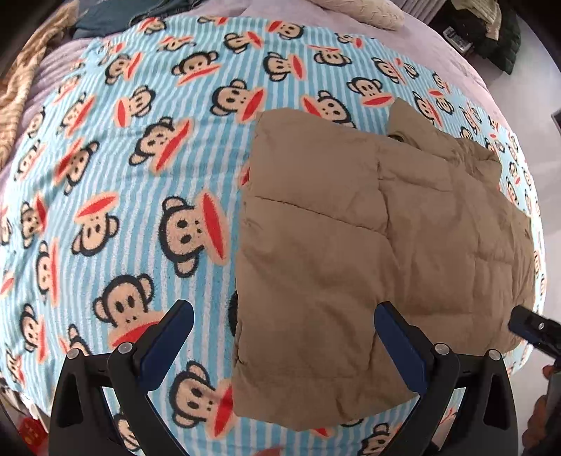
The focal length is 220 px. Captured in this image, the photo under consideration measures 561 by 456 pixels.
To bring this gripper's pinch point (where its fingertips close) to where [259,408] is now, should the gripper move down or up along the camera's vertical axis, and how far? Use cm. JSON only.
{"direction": "down", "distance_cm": 9.5}

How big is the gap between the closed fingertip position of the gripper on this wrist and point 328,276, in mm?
35

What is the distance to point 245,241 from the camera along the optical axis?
14.4 centimetres

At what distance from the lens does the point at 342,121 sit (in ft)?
0.808

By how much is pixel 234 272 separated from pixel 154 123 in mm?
207

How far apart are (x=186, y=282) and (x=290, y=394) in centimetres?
12.9

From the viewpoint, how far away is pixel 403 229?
15.3 centimetres

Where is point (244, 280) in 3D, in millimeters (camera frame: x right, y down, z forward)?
(-26, 27, 141)

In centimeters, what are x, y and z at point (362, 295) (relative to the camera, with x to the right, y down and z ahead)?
(5.7, 3.9, 14.3)

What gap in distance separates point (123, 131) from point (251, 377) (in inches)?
12.02

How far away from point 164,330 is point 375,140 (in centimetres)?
21.0

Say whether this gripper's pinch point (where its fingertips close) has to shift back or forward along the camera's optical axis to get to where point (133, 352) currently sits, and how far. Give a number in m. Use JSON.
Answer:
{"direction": "back", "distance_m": 0.076}

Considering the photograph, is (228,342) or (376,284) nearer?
(376,284)

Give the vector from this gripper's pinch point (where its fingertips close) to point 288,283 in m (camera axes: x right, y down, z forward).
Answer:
(0.004, -0.006, 0.011)

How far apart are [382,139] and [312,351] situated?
0.636 feet

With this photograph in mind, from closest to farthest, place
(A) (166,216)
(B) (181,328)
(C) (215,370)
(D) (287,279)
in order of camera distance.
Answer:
(B) (181,328) < (D) (287,279) < (C) (215,370) < (A) (166,216)

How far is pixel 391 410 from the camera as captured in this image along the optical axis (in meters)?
0.162

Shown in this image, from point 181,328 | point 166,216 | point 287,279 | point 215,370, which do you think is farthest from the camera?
point 166,216

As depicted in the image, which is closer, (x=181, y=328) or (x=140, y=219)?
(x=181, y=328)

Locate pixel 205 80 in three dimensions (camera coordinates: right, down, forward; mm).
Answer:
(-106, -220, 225)

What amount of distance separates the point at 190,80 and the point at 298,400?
1.263 feet

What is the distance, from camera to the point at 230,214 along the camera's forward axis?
0.655 ft

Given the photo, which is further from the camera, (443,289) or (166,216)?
(166,216)

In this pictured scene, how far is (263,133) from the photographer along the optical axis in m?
0.159

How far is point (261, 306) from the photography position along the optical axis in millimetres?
139

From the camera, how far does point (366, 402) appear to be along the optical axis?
0.135 metres

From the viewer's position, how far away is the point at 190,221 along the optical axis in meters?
0.191
